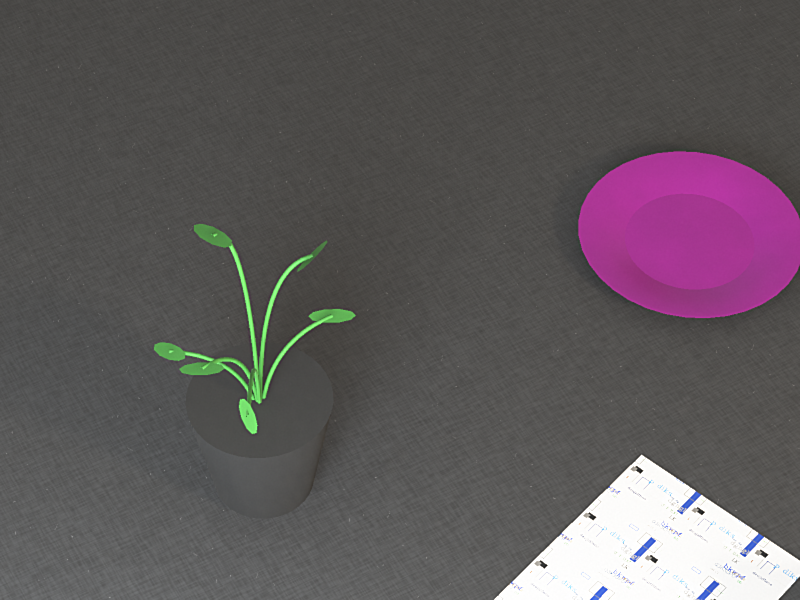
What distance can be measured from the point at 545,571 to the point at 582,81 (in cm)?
70.9

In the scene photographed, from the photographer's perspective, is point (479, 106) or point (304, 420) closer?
point (304, 420)

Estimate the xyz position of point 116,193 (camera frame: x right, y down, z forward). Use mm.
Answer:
(-324, -122, 2651)

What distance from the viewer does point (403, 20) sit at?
284.6cm

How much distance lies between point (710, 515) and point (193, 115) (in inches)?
31.57

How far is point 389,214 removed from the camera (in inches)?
103.67

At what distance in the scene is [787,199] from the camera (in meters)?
2.629

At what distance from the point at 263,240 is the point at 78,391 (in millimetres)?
288

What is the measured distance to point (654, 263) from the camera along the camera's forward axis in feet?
8.473

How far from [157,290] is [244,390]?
0.983 ft

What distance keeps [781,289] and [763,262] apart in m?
0.051

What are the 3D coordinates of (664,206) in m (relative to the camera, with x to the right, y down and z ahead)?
(0.301, -0.107, 2.640)

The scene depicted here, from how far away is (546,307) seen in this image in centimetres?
254.4

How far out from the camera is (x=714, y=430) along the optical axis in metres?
2.435

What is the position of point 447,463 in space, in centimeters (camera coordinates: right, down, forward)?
(4.9, 17.0, 240.4)

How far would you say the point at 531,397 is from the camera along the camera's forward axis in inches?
96.93

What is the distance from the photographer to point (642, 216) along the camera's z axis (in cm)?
262.9

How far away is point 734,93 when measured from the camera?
9.077 ft

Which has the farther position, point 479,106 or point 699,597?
point 479,106

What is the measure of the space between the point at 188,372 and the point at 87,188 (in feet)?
1.762
